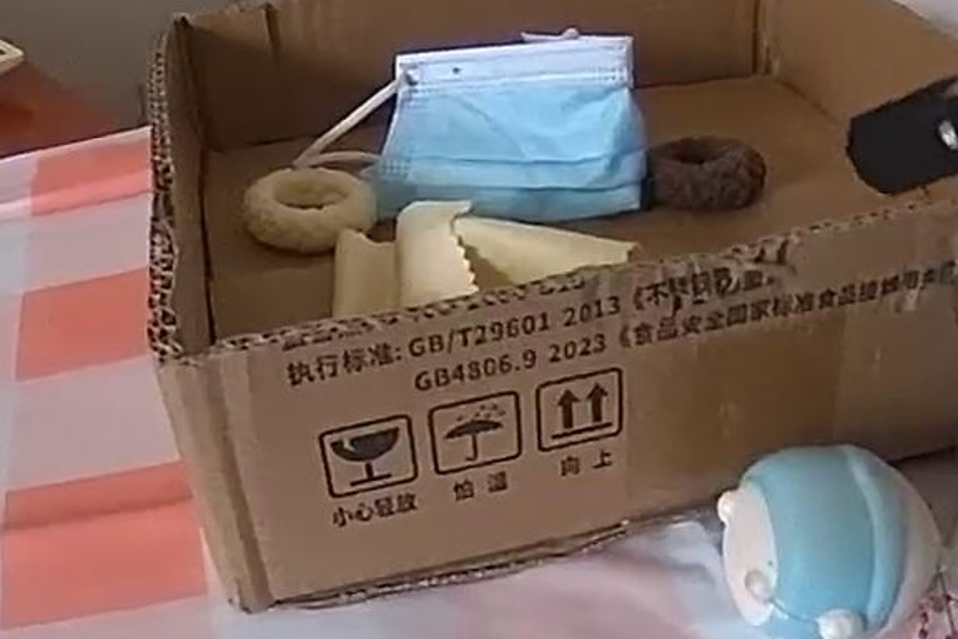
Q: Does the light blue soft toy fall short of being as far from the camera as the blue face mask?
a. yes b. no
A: a. yes
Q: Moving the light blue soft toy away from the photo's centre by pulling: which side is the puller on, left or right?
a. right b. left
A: a. right
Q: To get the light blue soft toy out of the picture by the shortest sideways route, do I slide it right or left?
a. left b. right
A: b. right
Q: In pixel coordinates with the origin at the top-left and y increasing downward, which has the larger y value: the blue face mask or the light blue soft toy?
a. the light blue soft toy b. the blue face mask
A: a. the light blue soft toy
